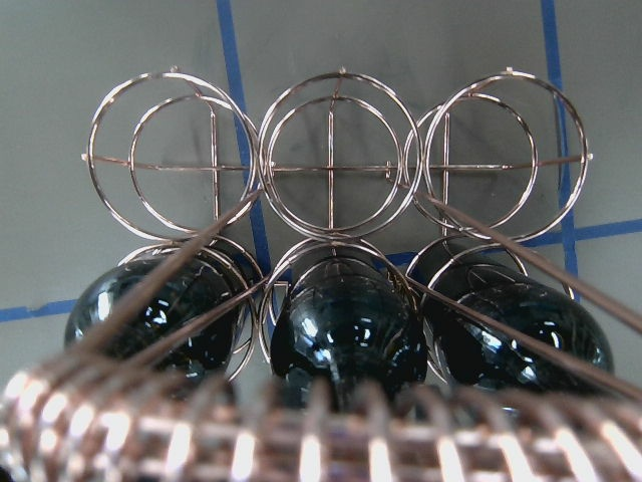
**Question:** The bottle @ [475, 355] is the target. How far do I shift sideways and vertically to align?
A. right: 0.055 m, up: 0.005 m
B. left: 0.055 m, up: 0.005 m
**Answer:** A

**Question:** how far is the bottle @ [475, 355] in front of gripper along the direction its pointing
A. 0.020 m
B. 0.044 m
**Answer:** B

